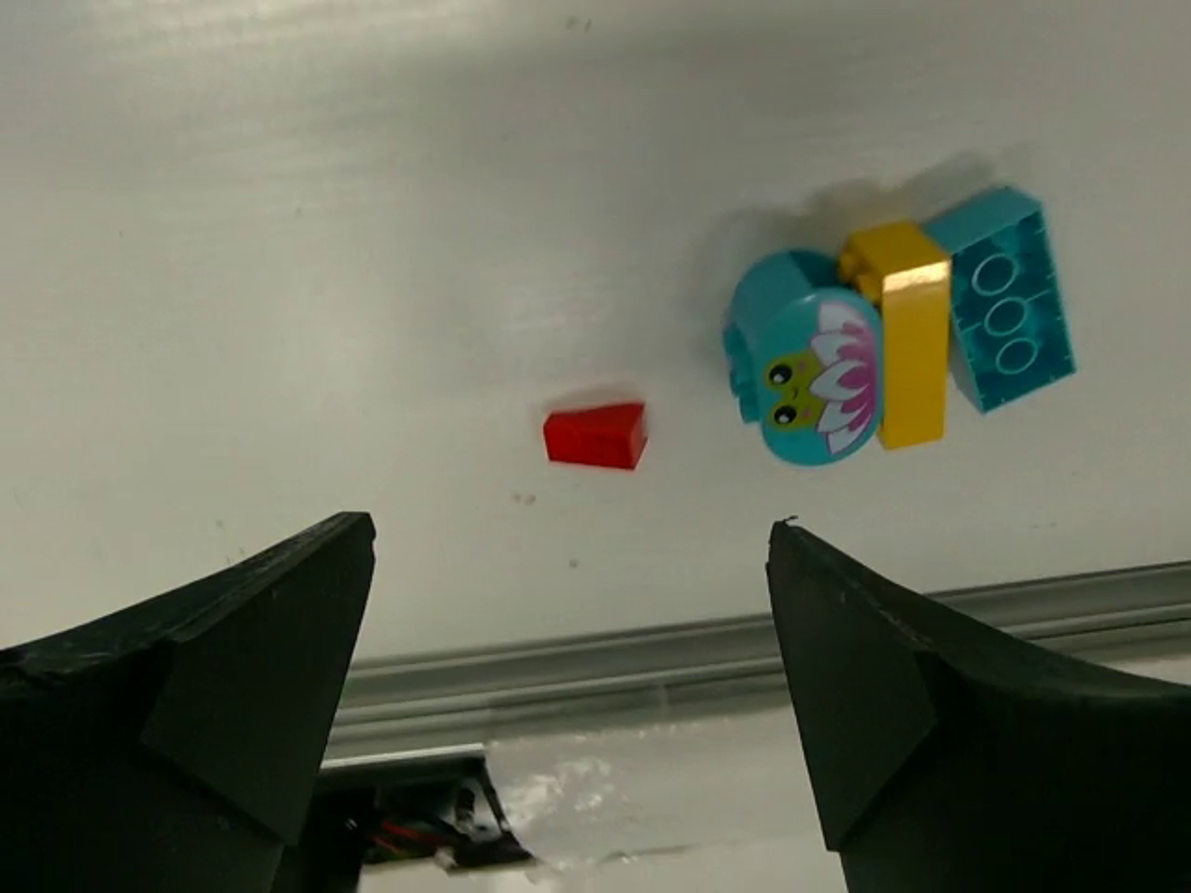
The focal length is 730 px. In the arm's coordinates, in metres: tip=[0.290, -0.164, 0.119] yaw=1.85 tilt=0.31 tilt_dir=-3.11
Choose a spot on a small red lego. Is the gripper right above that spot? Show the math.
Small red lego: at (602, 436)
Where the gripper would land: (553, 325)
Error right in the image ≈ 0.015 m
Error up in the image ≈ -0.035 m
Image right, in the arm's axes = (cos(yaw), sin(yaw)) = (cos(1.85), sin(1.85)) = (-0.276, 0.961)
Image up, in the arm's axes = (-sin(yaw), cos(yaw)) = (-0.961, -0.276)
Move = error right × image right + error up × image up = 0.015 × (-0.276, 0.961) + (-0.035) × (-0.961, -0.276) = (0.029, 0.024) m
New position = tip + move = (0.290, -0.164) + (0.029, 0.024) = (0.319, -0.140) m
Length of the move = √(0.029² + 0.024²) = 0.038 m
Lined up (within 0.02 m)? 0.038 ≥ 0.02, so no
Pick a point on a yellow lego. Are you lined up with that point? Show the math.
Yellow lego: at (896, 265)
Where the gripper would land: (553, 325)
Error right in the image ≈ 0.096 m
Error up in the image ≈ 0.029 m
Image right, in the arm's axes = (cos(yaw), sin(yaw)) = (cos(1.85), sin(1.85)) = (-0.276, 0.961)
Image up, in the arm's axes = (-sin(yaw), cos(yaw)) = (-0.961, -0.276)
Move = error right × image right + error up × image up = 0.096 × (-0.276, 0.961) + 0.029 × (-0.961, -0.276) = (-0.054, 0.084) m
New position = tip + move = (0.290, -0.164) + (-0.054, 0.084) = (0.236, -0.080) m
Length of the move = √((-0.054)² + 0.084²) = 0.100 m
Lined up (within 0.02 m)? 0.100 ≥ 0.02, so no
